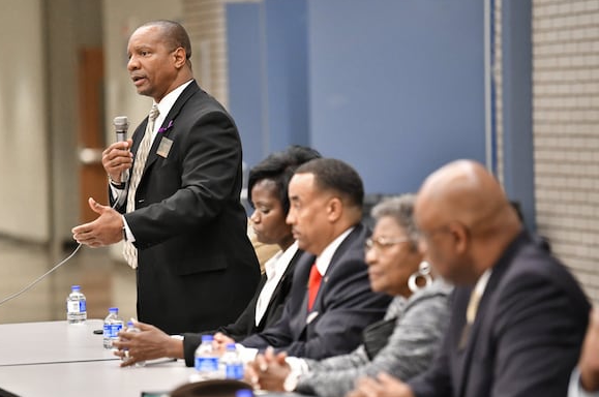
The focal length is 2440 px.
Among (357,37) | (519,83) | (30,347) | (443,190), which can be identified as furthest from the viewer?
(357,37)

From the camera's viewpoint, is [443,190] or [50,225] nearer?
[443,190]

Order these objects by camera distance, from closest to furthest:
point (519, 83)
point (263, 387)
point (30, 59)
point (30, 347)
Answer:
point (263, 387) → point (30, 347) → point (519, 83) → point (30, 59)

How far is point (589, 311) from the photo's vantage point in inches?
199

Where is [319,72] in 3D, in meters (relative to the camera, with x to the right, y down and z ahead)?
(0.15, -0.94, 18.33)

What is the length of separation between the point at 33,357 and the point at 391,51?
26.3ft

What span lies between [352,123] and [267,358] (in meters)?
10.9

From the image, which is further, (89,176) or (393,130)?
(89,176)

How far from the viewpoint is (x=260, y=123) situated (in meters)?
22.0

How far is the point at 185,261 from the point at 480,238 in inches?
168

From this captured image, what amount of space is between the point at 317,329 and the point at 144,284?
8.62ft

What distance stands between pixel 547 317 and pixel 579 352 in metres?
0.10

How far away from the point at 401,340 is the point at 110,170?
12.1ft

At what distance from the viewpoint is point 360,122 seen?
17.3 meters

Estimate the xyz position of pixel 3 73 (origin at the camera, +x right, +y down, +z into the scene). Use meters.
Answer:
(-4.18, -1.76, 34.47)

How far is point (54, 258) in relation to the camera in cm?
3104

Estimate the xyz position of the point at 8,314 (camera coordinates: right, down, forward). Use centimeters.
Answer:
(-263, 105, 2204)

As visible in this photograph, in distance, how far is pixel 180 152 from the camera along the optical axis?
9.51 metres

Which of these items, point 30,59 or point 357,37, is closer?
point 357,37

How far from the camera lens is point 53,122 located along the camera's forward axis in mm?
33309

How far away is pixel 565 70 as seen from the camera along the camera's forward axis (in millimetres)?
14010

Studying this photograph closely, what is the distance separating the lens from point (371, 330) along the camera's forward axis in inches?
263

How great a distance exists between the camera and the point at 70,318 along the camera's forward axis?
10639 millimetres
